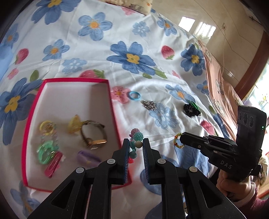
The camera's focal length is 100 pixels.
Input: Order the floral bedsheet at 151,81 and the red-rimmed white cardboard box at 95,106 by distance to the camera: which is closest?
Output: red-rimmed white cardboard box
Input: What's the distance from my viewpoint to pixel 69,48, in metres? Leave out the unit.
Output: 0.349
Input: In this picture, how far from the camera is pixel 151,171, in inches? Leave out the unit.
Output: 2.8
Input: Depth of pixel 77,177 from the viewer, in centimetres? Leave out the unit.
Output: 5.7
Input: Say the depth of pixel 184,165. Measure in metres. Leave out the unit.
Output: 0.221
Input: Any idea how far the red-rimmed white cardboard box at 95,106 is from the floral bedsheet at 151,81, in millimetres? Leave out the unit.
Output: 281
